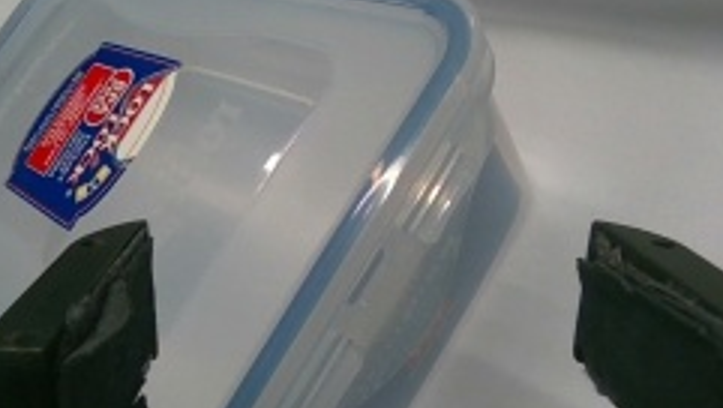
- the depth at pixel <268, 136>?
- 14.1cm.
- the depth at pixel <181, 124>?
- 15.4cm.
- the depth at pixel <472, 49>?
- 13.0cm.
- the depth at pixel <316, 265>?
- 12.1cm.
